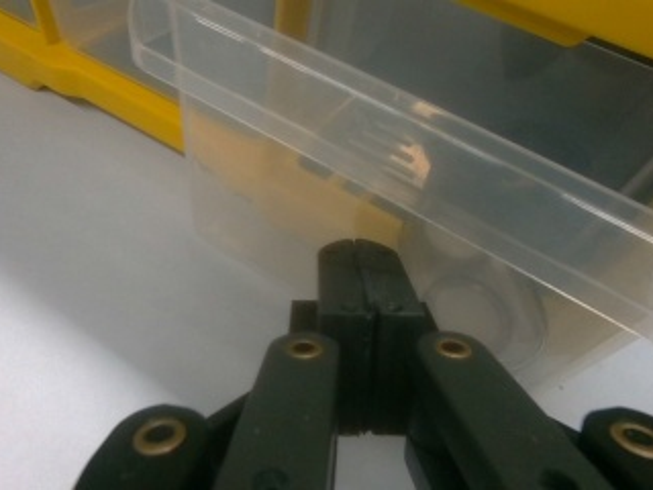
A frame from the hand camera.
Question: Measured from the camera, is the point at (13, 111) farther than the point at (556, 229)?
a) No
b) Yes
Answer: b)

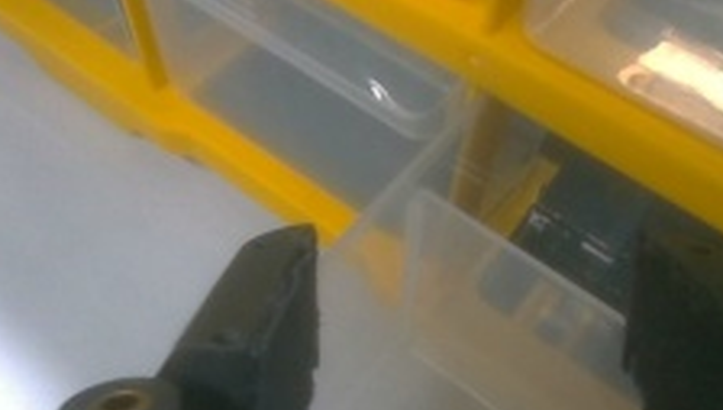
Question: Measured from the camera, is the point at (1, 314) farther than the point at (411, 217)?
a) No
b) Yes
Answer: b)

